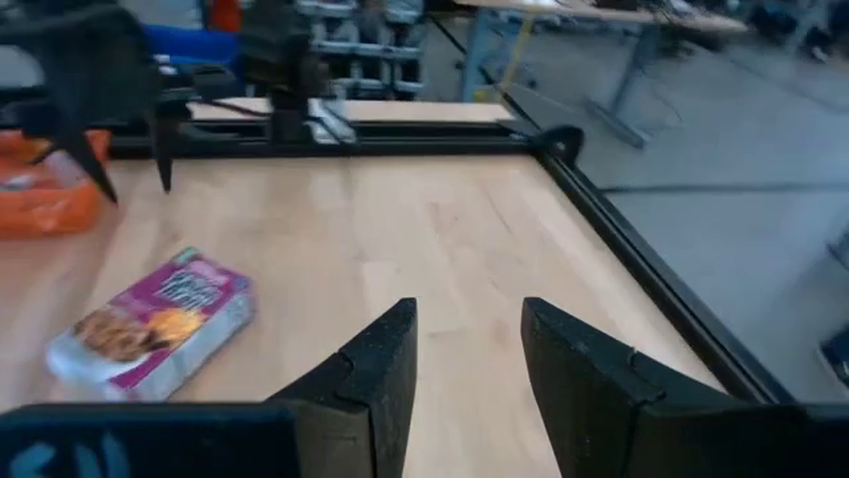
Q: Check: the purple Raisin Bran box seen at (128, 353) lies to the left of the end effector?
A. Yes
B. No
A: A. Yes
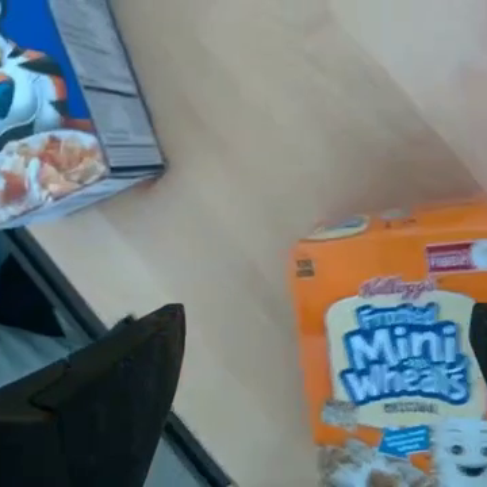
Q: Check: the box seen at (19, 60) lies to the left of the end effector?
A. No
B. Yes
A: B. Yes
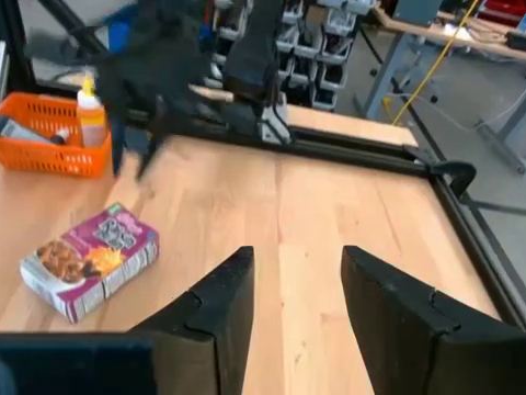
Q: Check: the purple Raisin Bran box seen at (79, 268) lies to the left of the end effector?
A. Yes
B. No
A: A. Yes
